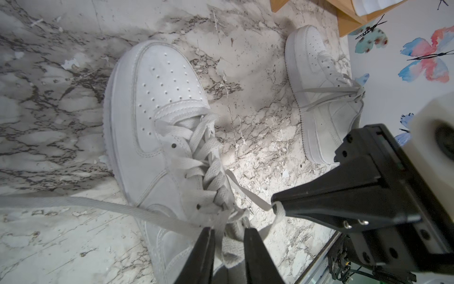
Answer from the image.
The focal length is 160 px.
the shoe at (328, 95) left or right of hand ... Right
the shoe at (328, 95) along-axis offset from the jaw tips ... 0.249 metres
